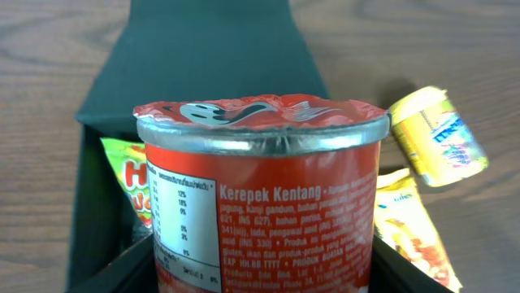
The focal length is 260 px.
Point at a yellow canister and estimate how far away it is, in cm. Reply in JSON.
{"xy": [443, 150], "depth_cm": 23.9}
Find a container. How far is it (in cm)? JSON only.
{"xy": [264, 159], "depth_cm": 5.2}
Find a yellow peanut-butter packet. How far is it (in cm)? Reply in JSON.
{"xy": [405, 229], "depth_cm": 24.4}
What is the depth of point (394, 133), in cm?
28.8
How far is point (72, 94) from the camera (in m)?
0.29
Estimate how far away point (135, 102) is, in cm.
20.7
